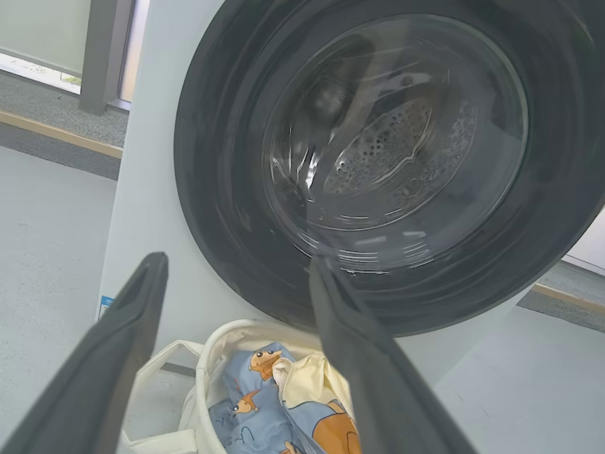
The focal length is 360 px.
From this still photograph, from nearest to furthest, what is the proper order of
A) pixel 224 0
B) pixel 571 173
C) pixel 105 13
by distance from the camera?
pixel 224 0, pixel 571 173, pixel 105 13

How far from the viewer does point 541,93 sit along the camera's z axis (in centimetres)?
39.5

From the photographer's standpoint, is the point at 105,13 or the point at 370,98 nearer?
the point at 370,98

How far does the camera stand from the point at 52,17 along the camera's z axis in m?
0.967

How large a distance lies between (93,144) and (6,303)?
0.583 meters

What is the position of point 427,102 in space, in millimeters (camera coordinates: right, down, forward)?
(139, -141, 428)

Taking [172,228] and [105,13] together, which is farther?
[105,13]

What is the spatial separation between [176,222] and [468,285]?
39.1 cm

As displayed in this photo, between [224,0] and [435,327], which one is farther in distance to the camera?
[435,327]

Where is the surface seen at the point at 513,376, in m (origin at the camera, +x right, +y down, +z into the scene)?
(0.580, 0.417, 1.078)

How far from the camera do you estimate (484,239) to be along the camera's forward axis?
48.3 cm

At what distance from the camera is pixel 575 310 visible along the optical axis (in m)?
1.544

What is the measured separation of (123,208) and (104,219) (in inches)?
21.14

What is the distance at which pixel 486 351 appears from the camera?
3.692 feet

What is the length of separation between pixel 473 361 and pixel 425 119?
2.802ft

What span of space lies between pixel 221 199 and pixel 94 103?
0.904 metres

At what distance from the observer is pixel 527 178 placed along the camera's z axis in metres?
0.445

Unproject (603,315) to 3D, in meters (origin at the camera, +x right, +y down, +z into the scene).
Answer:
(1.175, 0.349, 1.553)

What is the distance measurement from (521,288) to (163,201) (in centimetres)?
46.7

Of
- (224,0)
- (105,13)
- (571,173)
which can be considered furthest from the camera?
(105,13)

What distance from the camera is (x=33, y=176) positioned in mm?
913

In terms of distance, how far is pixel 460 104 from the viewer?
16.85 inches

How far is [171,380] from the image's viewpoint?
0.591 m
